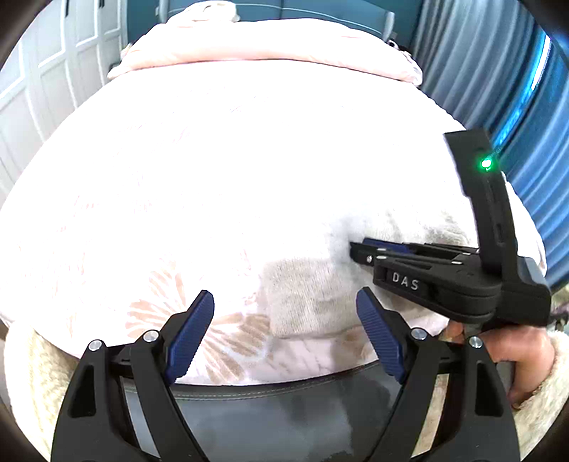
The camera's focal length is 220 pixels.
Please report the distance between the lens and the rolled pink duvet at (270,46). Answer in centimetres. 70.4 centimetres
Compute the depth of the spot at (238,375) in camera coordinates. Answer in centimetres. 16.5 centimetres
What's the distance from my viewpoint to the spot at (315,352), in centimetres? 18.2 centimetres
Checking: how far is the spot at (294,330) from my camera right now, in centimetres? 16.2 centimetres
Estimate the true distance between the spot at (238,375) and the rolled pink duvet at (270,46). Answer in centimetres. 108.5 centimetres
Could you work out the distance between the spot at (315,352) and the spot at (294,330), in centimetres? 4.6 centimetres
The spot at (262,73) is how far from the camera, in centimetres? 59.2 centimetres
